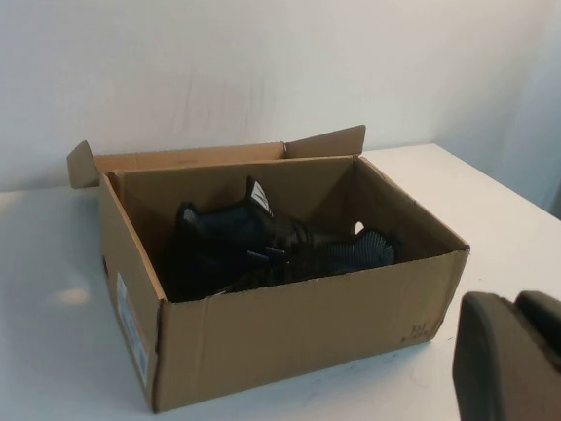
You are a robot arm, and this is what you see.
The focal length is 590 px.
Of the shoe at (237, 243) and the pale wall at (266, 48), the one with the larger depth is the pale wall.
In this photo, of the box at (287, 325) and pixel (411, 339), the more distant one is pixel (411, 339).
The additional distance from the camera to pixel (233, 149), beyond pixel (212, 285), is 251 mm.
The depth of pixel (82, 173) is 719 mm.
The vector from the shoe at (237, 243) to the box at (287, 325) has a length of 134 mm.
